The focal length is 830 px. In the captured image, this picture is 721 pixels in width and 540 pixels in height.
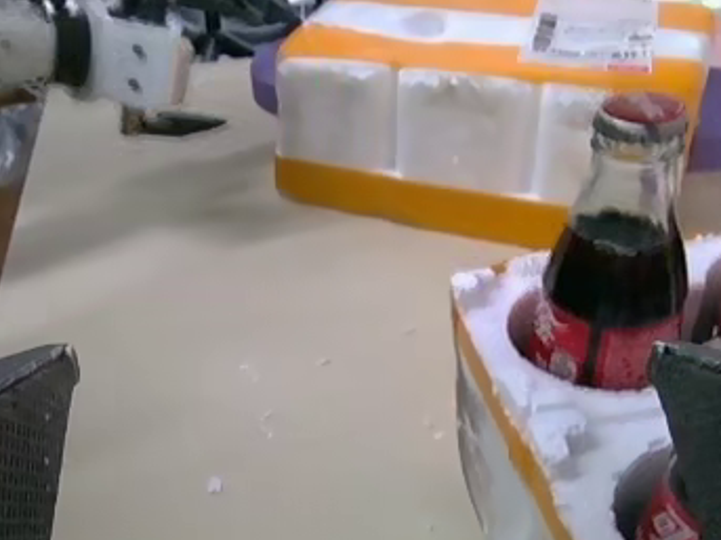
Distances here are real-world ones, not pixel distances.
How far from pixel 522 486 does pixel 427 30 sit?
34.3cm

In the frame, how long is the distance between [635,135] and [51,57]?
1.152 feet

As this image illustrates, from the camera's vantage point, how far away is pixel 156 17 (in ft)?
1.74

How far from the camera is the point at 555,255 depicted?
29.4 centimetres

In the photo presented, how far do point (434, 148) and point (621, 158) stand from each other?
0.26 m

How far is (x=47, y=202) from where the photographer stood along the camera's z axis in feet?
1.96

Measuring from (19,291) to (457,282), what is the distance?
1.027 feet

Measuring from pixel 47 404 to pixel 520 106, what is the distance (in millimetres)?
431

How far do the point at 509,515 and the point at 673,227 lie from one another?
11.2 centimetres

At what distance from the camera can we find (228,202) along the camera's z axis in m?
0.59

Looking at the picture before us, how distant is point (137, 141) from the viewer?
659 mm

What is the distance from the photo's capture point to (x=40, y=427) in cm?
8.2

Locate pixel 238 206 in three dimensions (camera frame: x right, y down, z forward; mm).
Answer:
(-87, -44, 586)

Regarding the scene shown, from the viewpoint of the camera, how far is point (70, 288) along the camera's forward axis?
1.682ft

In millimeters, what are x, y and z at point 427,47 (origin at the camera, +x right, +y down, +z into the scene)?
(39, -133, 519)

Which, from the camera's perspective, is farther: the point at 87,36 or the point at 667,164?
the point at 87,36

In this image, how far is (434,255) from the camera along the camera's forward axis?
0.54m

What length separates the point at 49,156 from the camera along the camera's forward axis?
65.2 cm

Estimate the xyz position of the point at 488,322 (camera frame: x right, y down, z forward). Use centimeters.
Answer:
(4.7, 2.0, 31.7)
